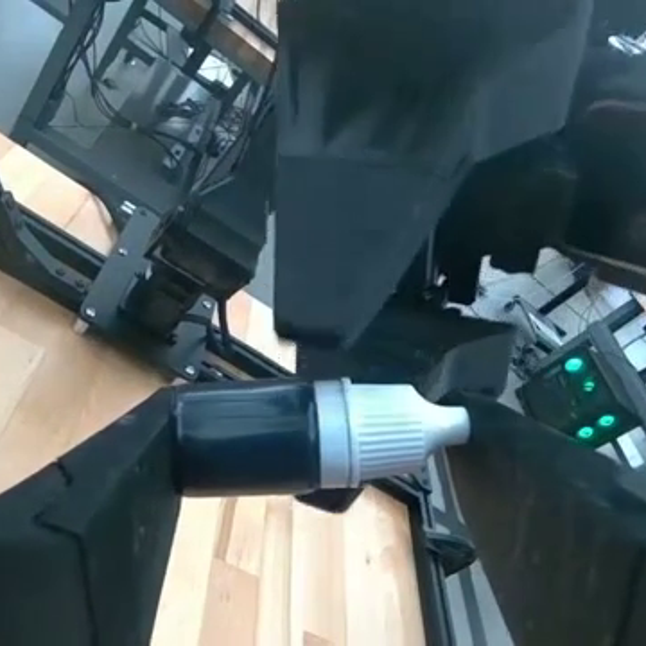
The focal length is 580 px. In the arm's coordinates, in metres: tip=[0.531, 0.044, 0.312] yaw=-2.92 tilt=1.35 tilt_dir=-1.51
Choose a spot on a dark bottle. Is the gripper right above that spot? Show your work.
Dark bottle: pixel (246, 436)
Where the gripper would land: below the image
Gap right in the image ≈ -0.014 m
Gap up in the image ≈ -0.013 m (measured parallel to the ground, though from here the point appears above the landing spot)
Image right, in the arm's axes = (cos(yaw), sin(yaw)) = (cos(-2.92), sin(-2.92)) = (-0.976, -0.220)
Image up, in the arm's axes = (-sin(yaw), cos(yaw)) = (0.220, -0.976)
Move = gap right × image right + gap up × image up = -0.014 × (-0.976, -0.220) + (-0.013) × (0.220, -0.976) = (0.011, 0.016) m
New position = tip + move = (0.531, 0.044) + (0.011, 0.016) = (0.542, 0.060) m
Distance to move = √(0.011² + 0.016²) = 0.019 m
Lined up (within 0.02 m)? 0.019 < 0.02, so yes
